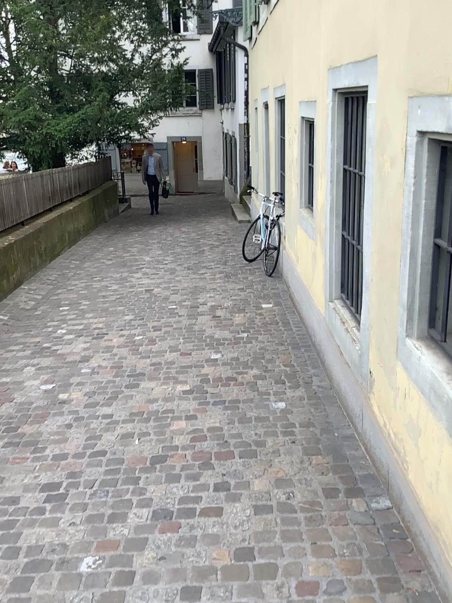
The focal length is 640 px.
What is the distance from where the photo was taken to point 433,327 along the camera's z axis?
2414mm

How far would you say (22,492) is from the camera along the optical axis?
9.78 ft

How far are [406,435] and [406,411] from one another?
0.10 m

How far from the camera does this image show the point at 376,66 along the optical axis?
2.72 m

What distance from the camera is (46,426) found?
369 cm

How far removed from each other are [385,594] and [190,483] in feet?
3.50

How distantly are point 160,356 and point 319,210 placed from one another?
159 cm

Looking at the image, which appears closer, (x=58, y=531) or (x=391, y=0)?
(x=391, y=0)

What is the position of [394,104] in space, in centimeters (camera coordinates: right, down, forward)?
(66, -77, 248)

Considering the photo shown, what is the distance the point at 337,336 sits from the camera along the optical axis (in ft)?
13.3

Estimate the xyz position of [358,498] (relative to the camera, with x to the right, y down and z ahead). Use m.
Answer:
(0.57, 0.84, 2.75)

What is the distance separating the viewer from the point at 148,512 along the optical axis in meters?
2.73

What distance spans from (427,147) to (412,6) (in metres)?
0.48

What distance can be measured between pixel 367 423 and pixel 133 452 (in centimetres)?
120

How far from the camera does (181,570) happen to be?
2.34 metres

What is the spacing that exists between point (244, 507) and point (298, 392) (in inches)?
54.8

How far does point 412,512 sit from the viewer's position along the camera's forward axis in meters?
2.44

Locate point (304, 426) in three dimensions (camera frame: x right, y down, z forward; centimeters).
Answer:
(43, 68, 351)

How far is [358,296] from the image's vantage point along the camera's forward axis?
12.0 ft
